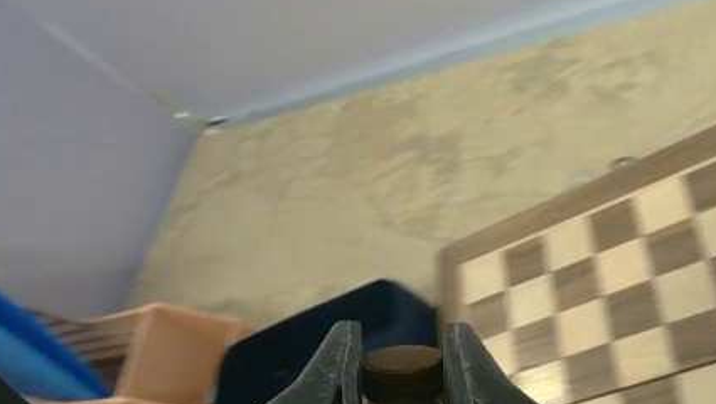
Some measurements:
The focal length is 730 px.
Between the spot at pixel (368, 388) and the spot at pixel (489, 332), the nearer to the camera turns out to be the spot at pixel (368, 388).
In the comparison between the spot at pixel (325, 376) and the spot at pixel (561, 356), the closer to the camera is the spot at pixel (325, 376).
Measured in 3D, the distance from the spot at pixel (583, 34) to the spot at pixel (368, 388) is 505 mm.
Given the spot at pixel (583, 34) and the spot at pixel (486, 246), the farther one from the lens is the spot at pixel (583, 34).
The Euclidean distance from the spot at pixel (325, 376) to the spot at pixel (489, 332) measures 359 mm.
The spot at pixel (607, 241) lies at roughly 430 mm from the camera.
